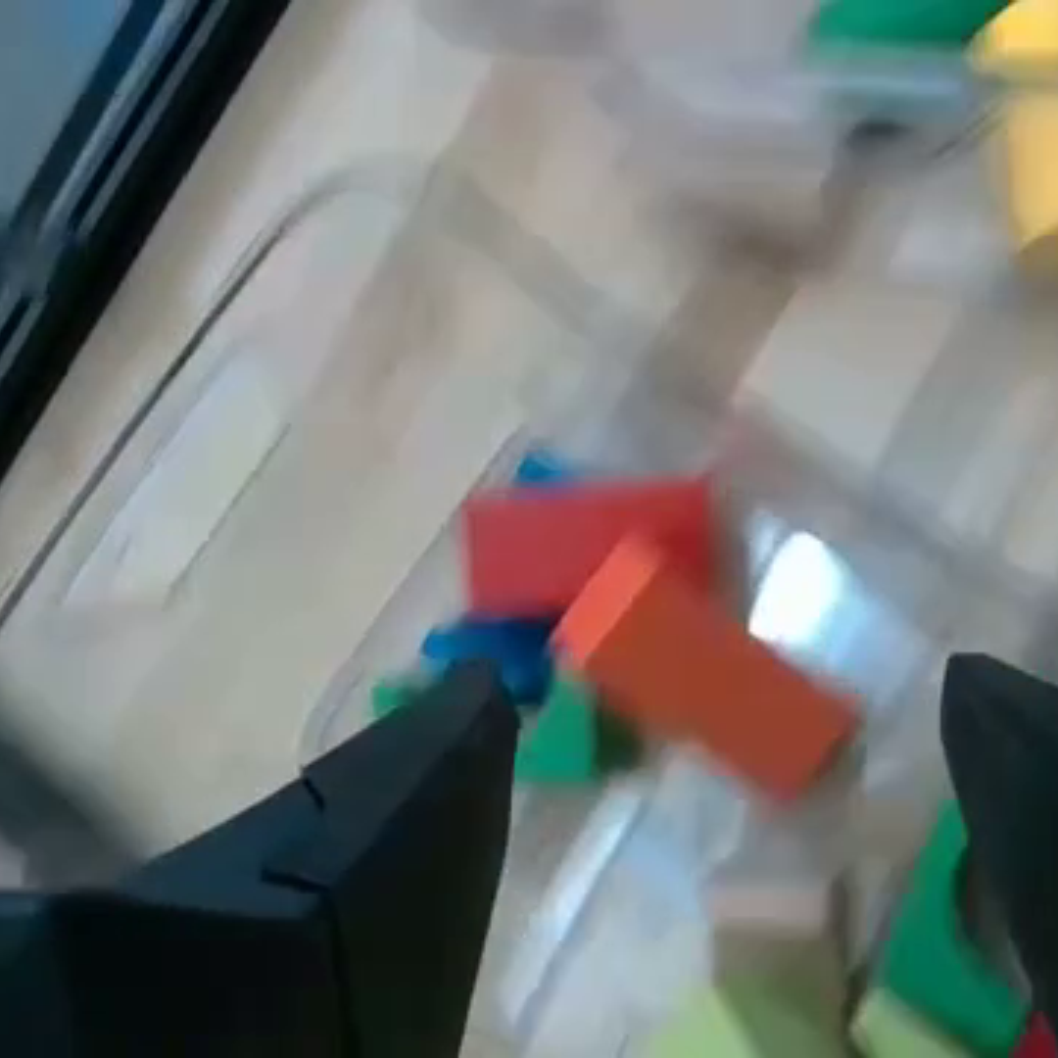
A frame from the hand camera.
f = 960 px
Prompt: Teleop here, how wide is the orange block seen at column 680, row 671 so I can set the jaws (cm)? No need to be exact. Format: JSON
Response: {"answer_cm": 3}

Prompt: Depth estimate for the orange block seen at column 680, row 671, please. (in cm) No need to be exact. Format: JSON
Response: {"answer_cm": 22}

